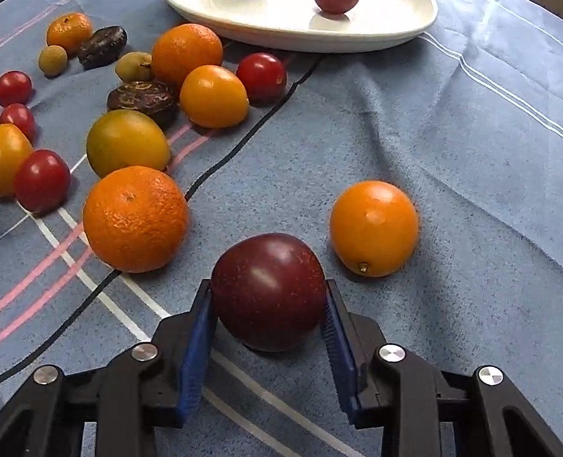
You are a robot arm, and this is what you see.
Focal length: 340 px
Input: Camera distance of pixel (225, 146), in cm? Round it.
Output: 18 cm
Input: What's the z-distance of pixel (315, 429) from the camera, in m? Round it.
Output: 0.11 m
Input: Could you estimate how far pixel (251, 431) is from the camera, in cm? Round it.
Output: 11 cm
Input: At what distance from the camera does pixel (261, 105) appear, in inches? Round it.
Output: 8 in
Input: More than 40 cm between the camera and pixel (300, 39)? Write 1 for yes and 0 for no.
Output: 0
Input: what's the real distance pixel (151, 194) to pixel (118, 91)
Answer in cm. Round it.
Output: 9 cm
